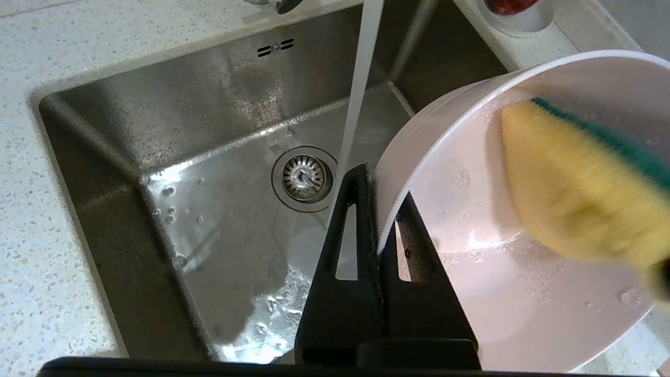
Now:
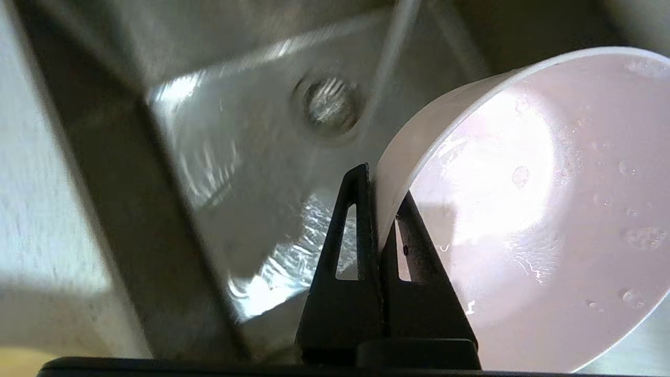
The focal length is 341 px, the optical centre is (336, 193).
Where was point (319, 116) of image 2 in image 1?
[298, 184]
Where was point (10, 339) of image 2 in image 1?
out of view
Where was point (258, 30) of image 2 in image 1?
[240, 117]
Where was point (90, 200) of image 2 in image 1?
[99, 279]
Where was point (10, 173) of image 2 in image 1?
[33, 260]
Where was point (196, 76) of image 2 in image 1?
[186, 158]
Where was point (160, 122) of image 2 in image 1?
[154, 200]
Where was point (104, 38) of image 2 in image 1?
[110, 136]
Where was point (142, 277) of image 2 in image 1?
[141, 344]
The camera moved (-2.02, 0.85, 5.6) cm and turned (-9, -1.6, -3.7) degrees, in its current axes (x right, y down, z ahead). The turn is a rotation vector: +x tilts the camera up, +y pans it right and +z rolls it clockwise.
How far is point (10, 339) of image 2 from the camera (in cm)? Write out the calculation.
Same point in image 1: out of view, so can't triangulate
Depth ≈ 21.5 cm
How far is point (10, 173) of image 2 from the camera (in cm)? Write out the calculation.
Same point in image 1: (33, 260)
Lens distortion: small
Without the rotation = (33, 260) rotated by (9, 1.6, 3.7) degrees = (52, 186)
Disparity in x = 52 - 10 = 42 px
Pixels from centre = 52 - 336 = -284 px
Depth = (focal length * move right - pixels from centre * move ahead) / disparity = (341 * (-2.02) - (-284) * 5.6) / 42 = (-688.82 - (-1590.4)) / 42 = 901.58 / 42 = 21.5 cm
